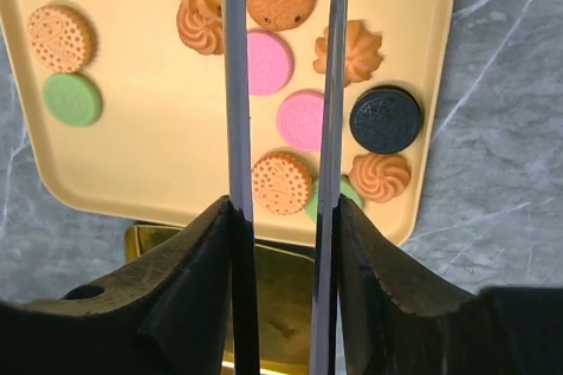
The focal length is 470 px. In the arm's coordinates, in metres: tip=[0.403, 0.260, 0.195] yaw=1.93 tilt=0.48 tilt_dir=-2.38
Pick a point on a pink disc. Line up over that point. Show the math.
Pink disc: pixel (302, 110)
Going straight down, the gripper lands at: (348, 70)
Offset right in the picture ≈ -0.032 m
Offset up in the picture ≈ -0.031 m
Picture right, in the arm's axes = (cos(yaw), sin(yaw)) = (cos(1.93), sin(1.93)) = (-0.352, 0.936)
Picture up, in the arm's axes = (-sin(yaw), cos(yaw)) = (-0.936, -0.352)
Move = offset right · picture right + offset up · picture up = -0.032 · (-0.352, 0.936) + (-0.031) · (-0.936, -0.352) = (0.040, -0.019) m
Goal = tip + move = (0.403, 0.260) + (0.040, -0.019) = (0.443, 0.241) m
Length of the move = √(0.040² + (-0.019)²) = 0.044 m
Lined up to begin with (within 0.02 m)? 0.044 ≥ 0.02, so no
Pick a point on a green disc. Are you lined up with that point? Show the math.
Green disc: pixel (71, 95)
Going straight down, the gripper lands at: (348, 70)
Offset right in the picture ≈ -0.208 m
Offset up in the picture ≈ -0.030 m
Picture right, in the arm's axes = (cos(yaw), sin(yaw)) = (cos(1.93), sin(1.93)) = (-0.352, 0.936)
Picture up, in the arm's axes = (-sin(yaw), cos(yaw)) = (-0.936, -0.352)
Move = offset right · picture right + offset up · picture up = -0.208 · (-0.352, 0.936) + (-0.030) · (-0.936, -0.352) = (0.101, -0.184) m
Goal = tip + move = (0.403, 0.260) + (0.101, -0.184) = (0.504, 0.076) m
Length of the move = √(0.101² + (-0.184)²) = 0.210 m
Lined up (within 0.02 m)? 0.210 ≥ 0.02, so no
